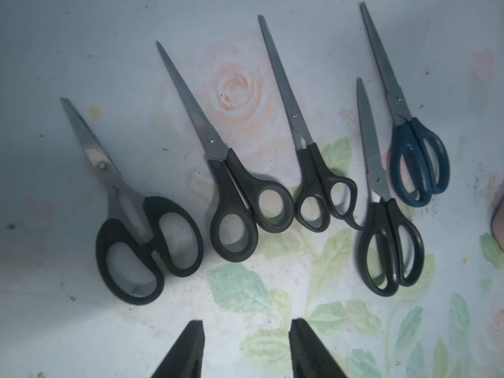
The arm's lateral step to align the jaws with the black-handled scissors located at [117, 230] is 7.5 cm to the left.
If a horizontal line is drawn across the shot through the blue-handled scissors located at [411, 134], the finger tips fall below it.
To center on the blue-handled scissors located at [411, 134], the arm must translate right.
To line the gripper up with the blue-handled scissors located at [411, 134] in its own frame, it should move 14.1 cm to the right and 5.3 cm up.
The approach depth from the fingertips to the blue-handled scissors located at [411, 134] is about 12.3 cm.
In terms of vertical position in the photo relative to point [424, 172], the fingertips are further down.
